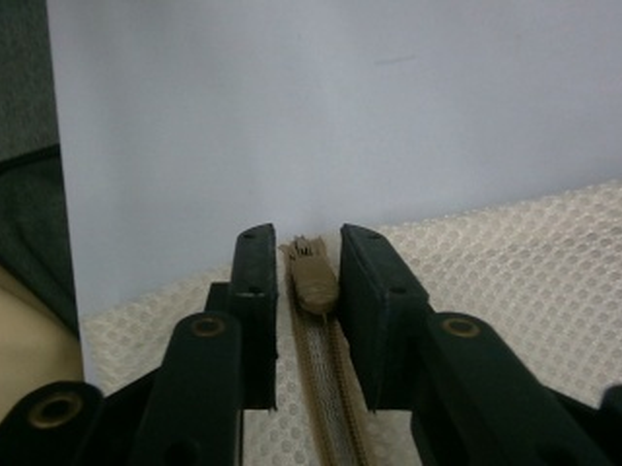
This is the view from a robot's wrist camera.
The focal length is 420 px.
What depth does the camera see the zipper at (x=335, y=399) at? 3.6 in
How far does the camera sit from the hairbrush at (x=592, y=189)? not found
